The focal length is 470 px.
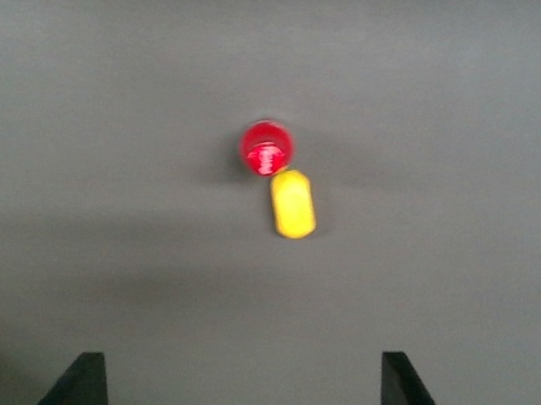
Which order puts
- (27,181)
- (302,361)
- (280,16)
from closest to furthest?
(280,16) → (27,181) → (302,361)

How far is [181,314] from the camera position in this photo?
60.4 cm

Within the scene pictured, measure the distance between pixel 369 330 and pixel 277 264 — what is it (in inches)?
5.99

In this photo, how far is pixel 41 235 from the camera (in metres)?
0.577

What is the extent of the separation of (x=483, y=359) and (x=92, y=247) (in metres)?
0.533

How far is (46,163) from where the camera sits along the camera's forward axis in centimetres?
55.7

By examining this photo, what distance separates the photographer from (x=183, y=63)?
1.753 feet

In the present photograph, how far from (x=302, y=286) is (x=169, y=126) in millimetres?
258

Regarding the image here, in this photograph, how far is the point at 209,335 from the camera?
0.611 meters

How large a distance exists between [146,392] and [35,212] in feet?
0.913

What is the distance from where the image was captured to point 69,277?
590 millimetres

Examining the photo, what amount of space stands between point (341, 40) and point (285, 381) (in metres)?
0.441

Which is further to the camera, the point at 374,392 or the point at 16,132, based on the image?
the point at 374,392

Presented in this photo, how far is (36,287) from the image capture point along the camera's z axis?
59.3 cm

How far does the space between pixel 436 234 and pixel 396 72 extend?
0.206 meters

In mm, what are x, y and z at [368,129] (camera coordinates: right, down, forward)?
(116, -87, 555)

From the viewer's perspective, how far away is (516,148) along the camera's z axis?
0.564m

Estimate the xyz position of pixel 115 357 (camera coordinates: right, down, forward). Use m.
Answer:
(-0.205, 0.205, 0.616)

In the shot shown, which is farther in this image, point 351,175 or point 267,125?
point 351,175

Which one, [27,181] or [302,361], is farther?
[302,361]

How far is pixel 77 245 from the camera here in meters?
0.581

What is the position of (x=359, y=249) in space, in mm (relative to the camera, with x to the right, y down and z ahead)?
(112, 59, 588)

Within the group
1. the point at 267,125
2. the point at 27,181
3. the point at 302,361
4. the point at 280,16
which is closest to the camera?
the point at 267,125
